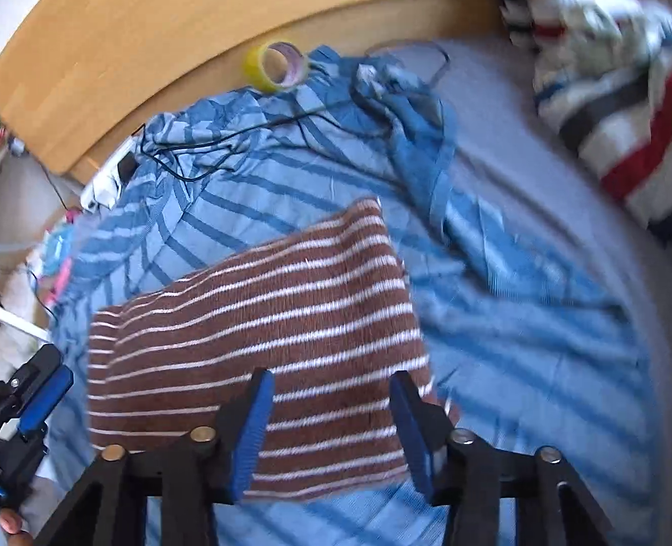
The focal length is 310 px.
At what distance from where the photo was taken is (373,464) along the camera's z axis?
140 millimetres

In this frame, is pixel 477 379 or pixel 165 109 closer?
pixel 477 379

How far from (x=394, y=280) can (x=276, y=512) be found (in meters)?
0.20

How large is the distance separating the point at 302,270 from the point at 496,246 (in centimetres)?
15.7

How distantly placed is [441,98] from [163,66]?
0.44m

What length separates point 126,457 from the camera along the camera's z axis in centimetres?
5.7

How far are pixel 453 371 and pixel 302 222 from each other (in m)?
0.20

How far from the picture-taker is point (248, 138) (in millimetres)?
378

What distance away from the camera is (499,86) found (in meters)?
0.33

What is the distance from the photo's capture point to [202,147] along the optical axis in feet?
1.26

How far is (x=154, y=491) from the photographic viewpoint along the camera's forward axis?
0.184 feet

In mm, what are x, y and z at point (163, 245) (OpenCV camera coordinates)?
(-221, -39, 355)

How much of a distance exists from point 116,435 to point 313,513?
163 millimetres

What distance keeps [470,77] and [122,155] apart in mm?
597

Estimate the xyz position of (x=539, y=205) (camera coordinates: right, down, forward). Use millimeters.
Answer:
(189, -65, 239)

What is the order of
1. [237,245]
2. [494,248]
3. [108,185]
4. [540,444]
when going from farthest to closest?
[108,185]
[237,245]
[494,248]
[540,444]

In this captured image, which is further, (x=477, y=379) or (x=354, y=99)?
(x=354, y=99)

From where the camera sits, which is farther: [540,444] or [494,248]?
[494,248]

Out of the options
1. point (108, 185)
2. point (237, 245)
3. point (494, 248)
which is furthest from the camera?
point (108, 185)

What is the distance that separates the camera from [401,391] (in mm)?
101

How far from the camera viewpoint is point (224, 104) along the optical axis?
42.1cm

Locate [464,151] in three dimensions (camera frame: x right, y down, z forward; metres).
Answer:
(0.134, -0.128, 0.288)

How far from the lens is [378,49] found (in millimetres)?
422
